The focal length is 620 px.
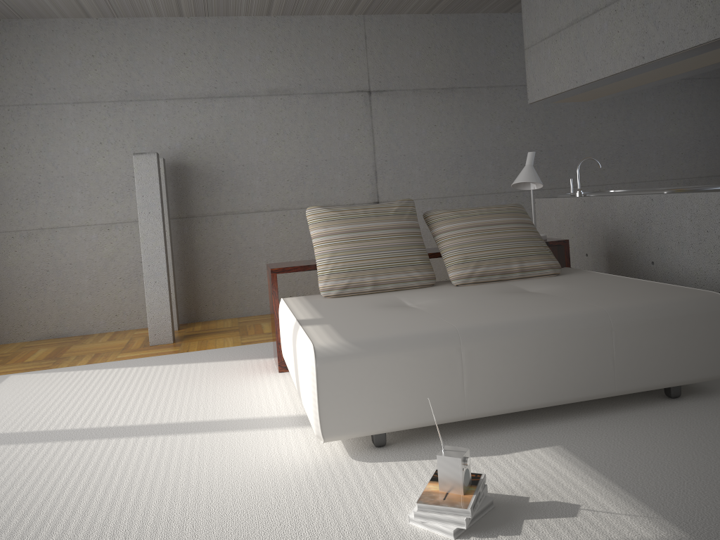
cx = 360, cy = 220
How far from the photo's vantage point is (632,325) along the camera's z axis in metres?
3.01

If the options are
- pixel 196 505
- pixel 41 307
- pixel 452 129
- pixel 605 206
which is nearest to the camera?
pixel 196 505

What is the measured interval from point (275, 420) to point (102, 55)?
4502 mm

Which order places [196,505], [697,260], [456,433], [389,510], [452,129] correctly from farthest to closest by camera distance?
[452,129], [697,260], [456,433], [196,505], [389,510]

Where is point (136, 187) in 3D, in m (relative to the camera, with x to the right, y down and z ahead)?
(-1.94, -0.29, 5.40)

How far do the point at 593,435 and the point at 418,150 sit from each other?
14.8ft

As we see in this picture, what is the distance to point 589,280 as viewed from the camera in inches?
154

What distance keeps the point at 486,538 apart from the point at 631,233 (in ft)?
11.1

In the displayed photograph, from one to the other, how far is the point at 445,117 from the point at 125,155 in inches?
135

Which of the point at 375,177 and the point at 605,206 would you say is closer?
the point at 605,206

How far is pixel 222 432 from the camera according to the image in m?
3.20

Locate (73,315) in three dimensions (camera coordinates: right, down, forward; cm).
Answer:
(-285, 95, 619)

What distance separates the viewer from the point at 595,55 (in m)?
5.09

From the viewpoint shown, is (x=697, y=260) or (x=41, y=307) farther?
(x=41, y=307)

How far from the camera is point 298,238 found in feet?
21.8

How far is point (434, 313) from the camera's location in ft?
10.6

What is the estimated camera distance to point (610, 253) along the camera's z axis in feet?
16.8

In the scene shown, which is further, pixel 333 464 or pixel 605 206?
pixel 605 206

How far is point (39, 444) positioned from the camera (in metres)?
3.22

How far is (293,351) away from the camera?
3.33 metres

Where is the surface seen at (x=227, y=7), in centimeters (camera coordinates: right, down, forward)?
(-132, -212, 618)

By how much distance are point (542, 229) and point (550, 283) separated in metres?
2.36

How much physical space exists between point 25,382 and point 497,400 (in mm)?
3486
